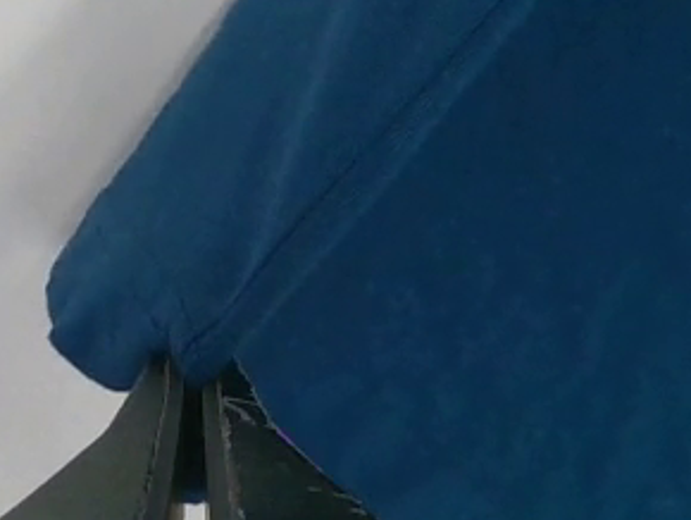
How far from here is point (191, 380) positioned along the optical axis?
132 millimetres

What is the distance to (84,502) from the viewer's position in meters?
0.085

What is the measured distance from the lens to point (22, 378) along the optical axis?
0.947ft

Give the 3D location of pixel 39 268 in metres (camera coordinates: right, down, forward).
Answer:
(-0.096, 0.003, 0.283)

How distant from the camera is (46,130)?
0.909 feet

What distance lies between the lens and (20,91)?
27.5 cm

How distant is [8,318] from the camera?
0.937ft

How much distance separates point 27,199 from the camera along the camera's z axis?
11.02 inches

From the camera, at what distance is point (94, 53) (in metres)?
0.274

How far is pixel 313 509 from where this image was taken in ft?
0.282
